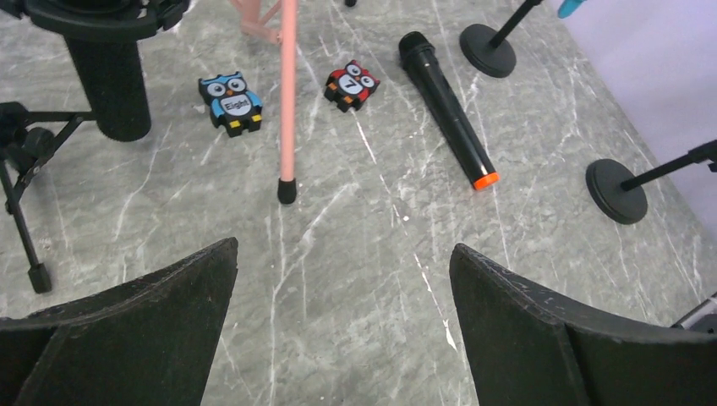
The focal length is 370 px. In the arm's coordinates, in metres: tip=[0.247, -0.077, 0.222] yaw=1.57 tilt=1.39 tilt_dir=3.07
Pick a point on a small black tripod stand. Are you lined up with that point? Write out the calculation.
Small black tripod stand: at (28, 147)
Where the gripper would land if lowered straight down: (268, 329)
Error right in the image ~ -0.192 m
Error up in the image ~ 0.101 m
Image right, in the arm's axes = (cos(yaw), sin(yaw)) = (cos(1.57), sin(1.57)) = (0.001, 1.000)
Image up, in the arm's axes = (-sin(yaw), cos(yaw)) = (-1.000, 0.001)
Move = error right * image right + error up * image up = -0.192 * (0.001, 1.000) + 0.101 * (-1.000, 0.001) = (-0.101, -0.192) m
Goal = tip + move = (0.247, -0.077) + (-0.101, -0.192) = (0.146, -0.269) m
Distance to move = sqrt((-0.101)**2 + (-0.192)**2) = 0.217 m
Lined up (within 0.02 m)? 0.217 >= 0.02, so no
